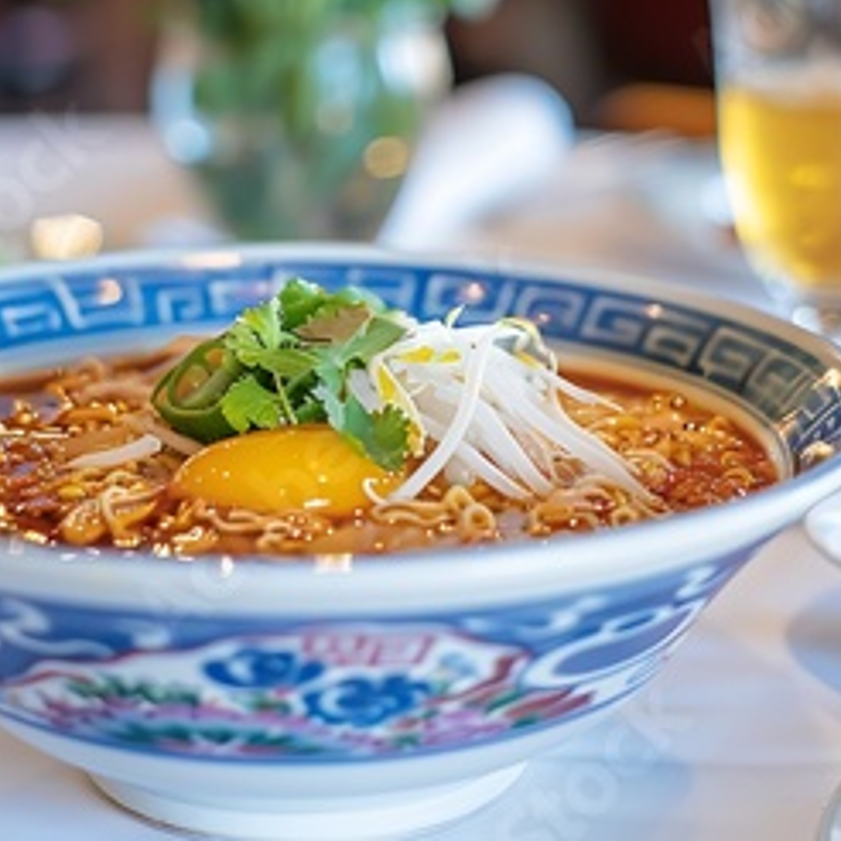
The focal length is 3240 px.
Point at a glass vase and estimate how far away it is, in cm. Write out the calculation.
Pixel: (299, 114)
Edges: (158, 128), (449, 90)
Size in the image = √((449 - 158)² + (128 - 90)²) = 293 px
Real size ≈ 10.0 cm
Depth = focal length · real size / size in the image = 3240 · 10.0 / 293 = 110.6 cm
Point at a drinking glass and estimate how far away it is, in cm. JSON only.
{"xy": [829, 100], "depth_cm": 96.9}
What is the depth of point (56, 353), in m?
0.818
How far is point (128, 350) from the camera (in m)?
0.825
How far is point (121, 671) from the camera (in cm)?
65.1
